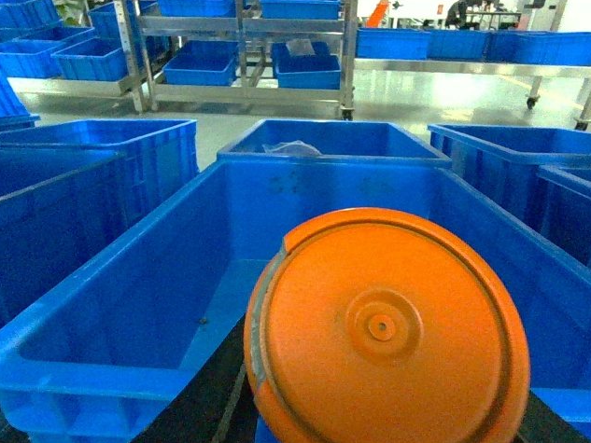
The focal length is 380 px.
**Distance from the surface at <530, 142> to the surface at <134, 297>?**
102.8 centimeters

**At which pixel can you see a round orange cap, and how far away, in cm?**
<385, 330>, 6.2 centimeters

